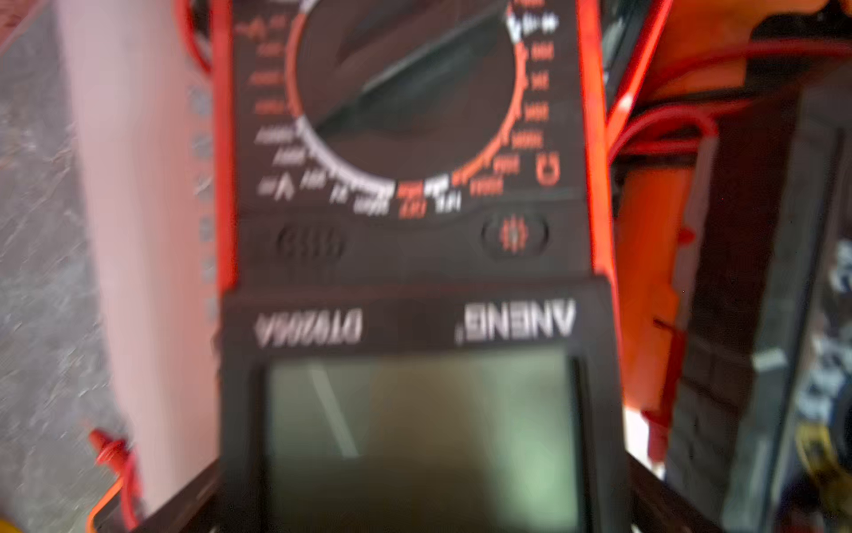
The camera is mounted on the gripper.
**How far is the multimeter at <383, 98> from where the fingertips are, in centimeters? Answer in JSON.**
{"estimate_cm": 8.9}

